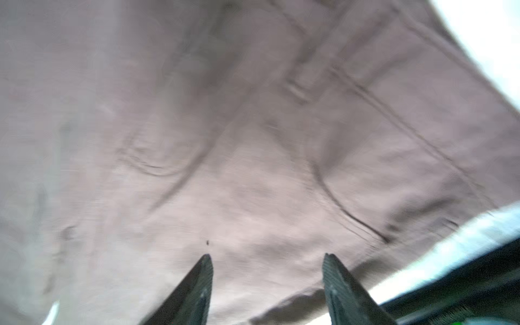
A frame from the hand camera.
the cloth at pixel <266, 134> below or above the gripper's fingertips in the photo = above
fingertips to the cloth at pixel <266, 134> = right by 0.00 m, up by 0.05 m, forward by 0.06 m
